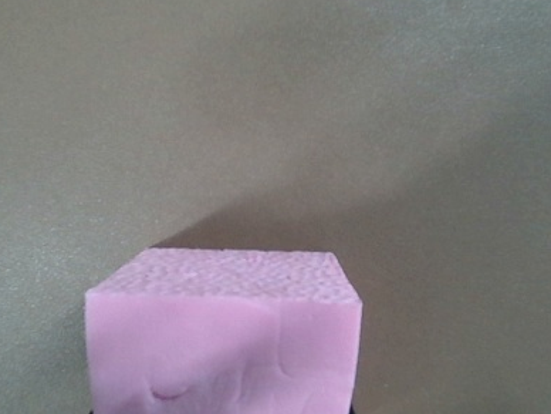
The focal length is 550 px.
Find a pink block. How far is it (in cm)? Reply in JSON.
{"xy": [223, 350], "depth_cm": 11.9}
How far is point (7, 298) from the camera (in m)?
0.180
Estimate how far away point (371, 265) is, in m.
0.177
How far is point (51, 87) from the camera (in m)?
0.173
